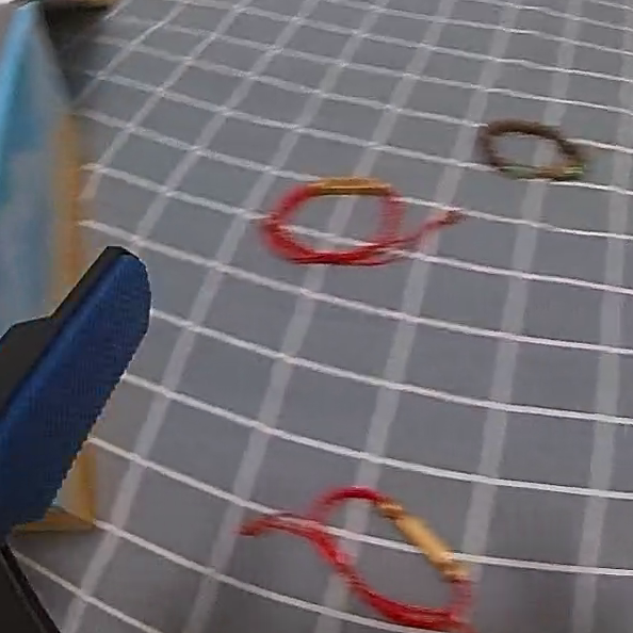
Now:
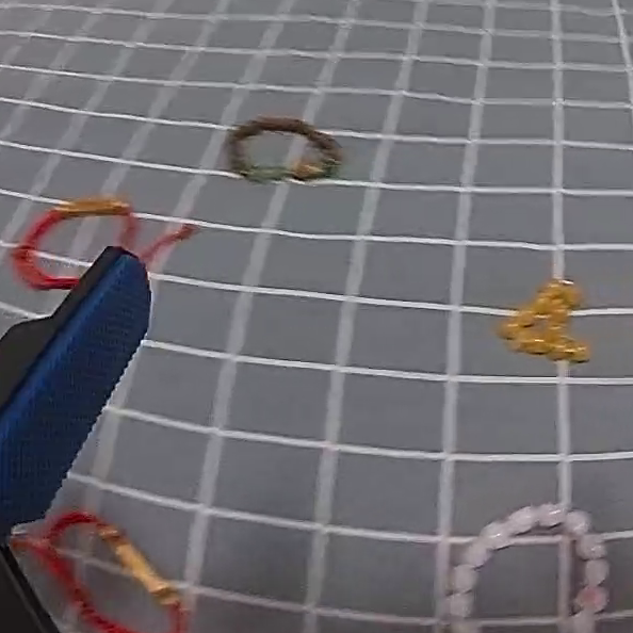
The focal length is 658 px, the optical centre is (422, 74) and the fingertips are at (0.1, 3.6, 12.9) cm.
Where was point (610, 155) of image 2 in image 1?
out of view
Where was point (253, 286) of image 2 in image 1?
[525, 272]
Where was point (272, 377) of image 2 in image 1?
[548, 357]
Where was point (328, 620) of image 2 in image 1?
[604, 583]
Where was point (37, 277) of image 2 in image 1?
[293, 250]
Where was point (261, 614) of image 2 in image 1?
[543, 580]
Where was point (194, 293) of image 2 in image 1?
[467, 276]
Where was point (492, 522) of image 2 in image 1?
out of view
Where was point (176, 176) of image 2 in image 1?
[430, 165]
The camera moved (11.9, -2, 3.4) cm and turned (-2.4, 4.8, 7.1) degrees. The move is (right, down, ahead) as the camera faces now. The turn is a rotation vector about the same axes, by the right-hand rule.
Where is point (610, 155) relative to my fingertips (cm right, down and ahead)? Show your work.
In image 1: out of view, so can't triangulate
Estimated depth ≈ 37.2 cm
Right of the camera ≈ 11.0 cm
Down from the camera ≈ 4.7 cm
From the fingertips = (right, down, depth) - fingertips = (11.0, 4.7, 37.2) - (0.1, 3.6, 12.9) = (10.9, 1.1, 24.3) cm
Is that point where the fingertips would close? no
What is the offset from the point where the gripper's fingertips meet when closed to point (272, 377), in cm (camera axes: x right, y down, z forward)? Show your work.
In image 1: (548, 357)
Lens distortion: too large to triangulate
Estimated depth ≈ 26.6 cm
Right of the camera ≈ -6.7 cm
Down from the camera ≈ 13.6 cm
From the fingertips = (right, down, depth) - fingertips = (-6.7, 13.6, 26.6) - (0.1, 3.6, 12.9) = (-6.8, 10.0, 13.7) cm
Is that point where the fingertips would close? no
